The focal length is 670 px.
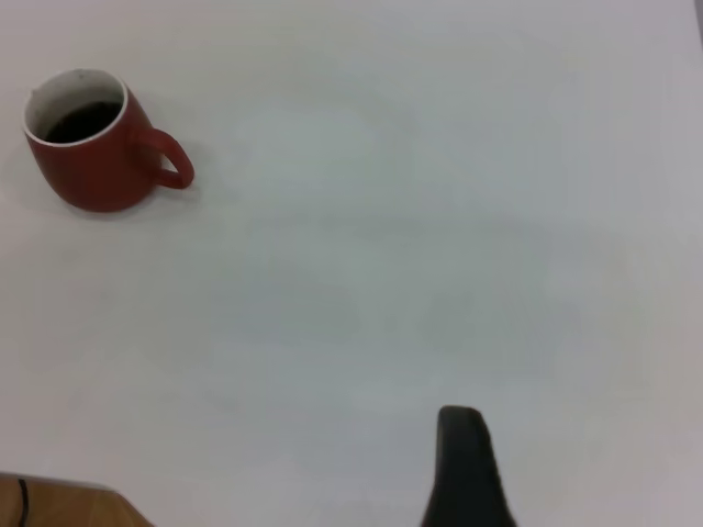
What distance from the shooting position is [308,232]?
56.1 cm

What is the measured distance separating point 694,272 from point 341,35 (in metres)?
0.396

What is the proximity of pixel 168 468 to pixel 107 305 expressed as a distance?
0.141 m

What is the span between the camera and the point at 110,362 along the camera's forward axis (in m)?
0.503

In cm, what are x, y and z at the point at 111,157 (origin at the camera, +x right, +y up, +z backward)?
(-18.0, 8.6, -51.6)

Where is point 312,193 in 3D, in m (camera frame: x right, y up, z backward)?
(-0.029, 0.066, -0.581)

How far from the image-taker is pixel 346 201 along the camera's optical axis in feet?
1.892

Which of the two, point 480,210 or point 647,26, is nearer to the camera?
point 480,210

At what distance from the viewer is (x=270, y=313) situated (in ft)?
1.715

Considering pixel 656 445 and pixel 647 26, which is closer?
pixel 656 445

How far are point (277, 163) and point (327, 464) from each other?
0.271 m

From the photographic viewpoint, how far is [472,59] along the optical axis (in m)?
0.662

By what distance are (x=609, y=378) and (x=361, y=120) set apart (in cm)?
31.0

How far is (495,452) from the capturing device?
46.9cm

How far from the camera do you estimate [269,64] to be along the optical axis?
658mm

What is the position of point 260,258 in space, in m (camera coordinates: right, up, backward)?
(-0.070, 0.009, -0.548)

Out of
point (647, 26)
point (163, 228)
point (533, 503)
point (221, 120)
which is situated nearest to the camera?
point (533, 503)

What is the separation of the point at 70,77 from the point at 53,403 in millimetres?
254

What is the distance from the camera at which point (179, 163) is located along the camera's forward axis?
0.542 meters

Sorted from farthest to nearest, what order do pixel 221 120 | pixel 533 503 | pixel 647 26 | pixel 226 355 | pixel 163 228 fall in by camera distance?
pixel 647 26 > pixel 221 120 > pixel 163 228 > pixel 226 355 > pixel 533 503

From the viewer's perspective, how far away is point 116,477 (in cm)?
46.1

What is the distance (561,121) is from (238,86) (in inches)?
12.02

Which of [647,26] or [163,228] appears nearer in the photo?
[163,228]
